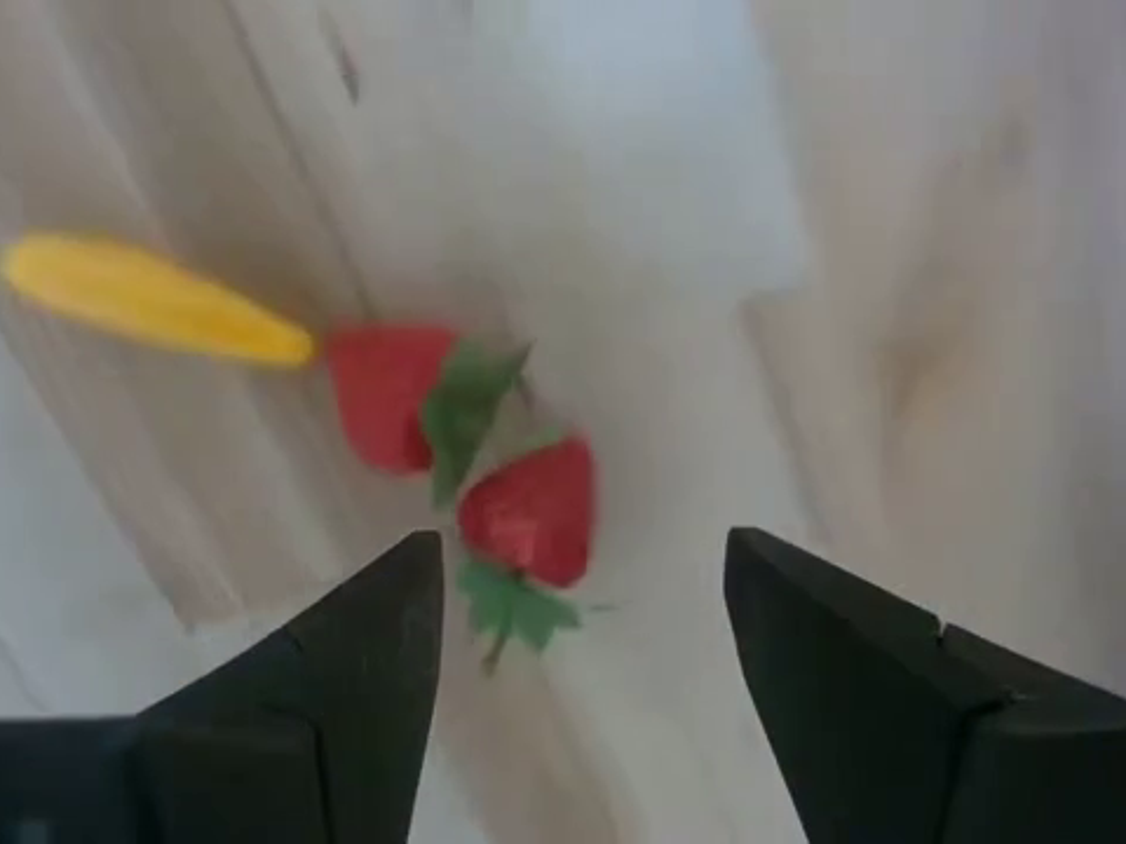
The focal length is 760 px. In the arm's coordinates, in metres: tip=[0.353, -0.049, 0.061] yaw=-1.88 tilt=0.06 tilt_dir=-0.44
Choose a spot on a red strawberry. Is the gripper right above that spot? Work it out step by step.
Red strawberry: pixel (528, 505)
Spot straight below the gripper: (555, 414)
Gap right in the picture ~ -0.007 m
Gap up in the picture ~ -0.012 m
Picture right, in the arm's axes = (cos(yaw), sin(yaw)) = (cos(-1.88), sin(-1.88)) = (-0.304, -0.953)
Picture up, in the arm's axes = (-sin(yaw), cos(yaw)) = (0.953, -0.304)
Move = gap right * picture right + gap up * picture up = -0.007 * (-0.304, -0.953) + (-0.012) * (0.953, -0.304) = (-0.009, 0.010) m
New position = tip + move = (0.353, -0.049) + (-0.009, 0.010) = (0.344, -0.039) m
Length of the move = sqrt((-0.009)**2 + 0.010**2) = 0.013 m
Lined up (within 0.02 m)? 0.013 < 0.02, so yes
